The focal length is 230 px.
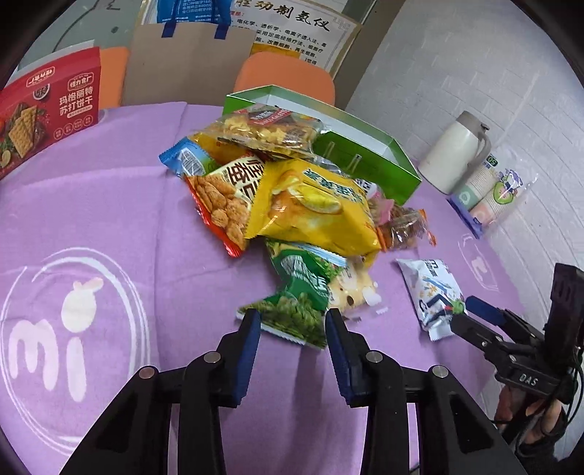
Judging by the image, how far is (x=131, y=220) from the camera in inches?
5.82

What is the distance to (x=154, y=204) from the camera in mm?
167

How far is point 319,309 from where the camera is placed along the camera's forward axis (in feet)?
0.439

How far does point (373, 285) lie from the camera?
0.179 metres

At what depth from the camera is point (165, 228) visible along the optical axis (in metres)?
0.157

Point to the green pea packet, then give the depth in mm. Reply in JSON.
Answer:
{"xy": [292, 311], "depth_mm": 122}

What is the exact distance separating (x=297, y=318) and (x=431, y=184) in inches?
24.08

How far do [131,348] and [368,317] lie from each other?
0.173m

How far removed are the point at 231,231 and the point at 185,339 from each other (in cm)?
7.8

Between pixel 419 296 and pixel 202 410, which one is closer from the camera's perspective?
pixel 202 410

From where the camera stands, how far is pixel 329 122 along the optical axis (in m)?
0.397

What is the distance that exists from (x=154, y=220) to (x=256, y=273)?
0.316 ft

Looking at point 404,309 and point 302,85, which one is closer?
point 404,309

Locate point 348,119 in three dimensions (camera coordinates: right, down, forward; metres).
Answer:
(0.111, -0.277, 0.385)

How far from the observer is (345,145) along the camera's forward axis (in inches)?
9.56

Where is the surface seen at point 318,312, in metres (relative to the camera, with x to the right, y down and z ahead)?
(0.015, 0.034, 0.133)

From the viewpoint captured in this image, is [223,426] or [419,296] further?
[419,296]

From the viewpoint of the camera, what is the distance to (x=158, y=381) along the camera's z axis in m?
0.062
